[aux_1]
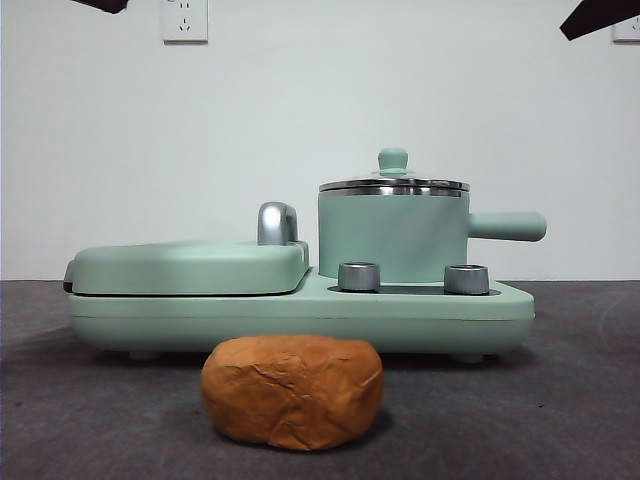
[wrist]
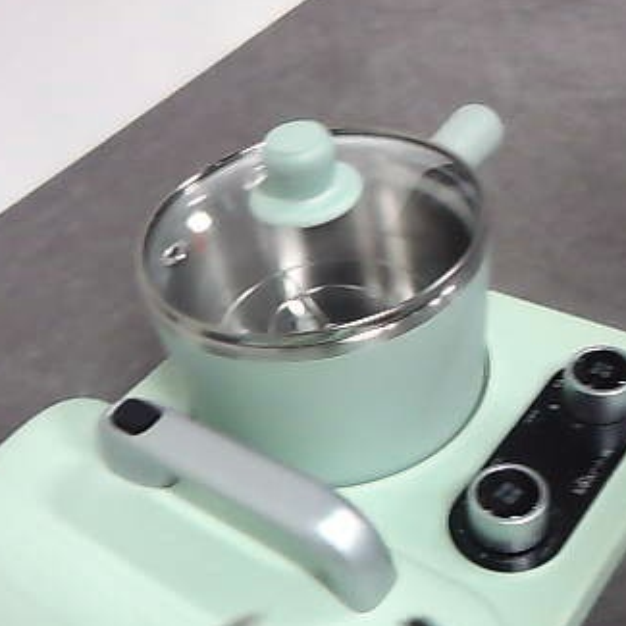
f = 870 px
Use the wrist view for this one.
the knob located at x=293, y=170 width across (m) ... 0.04
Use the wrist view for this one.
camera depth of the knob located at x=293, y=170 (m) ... 0.36
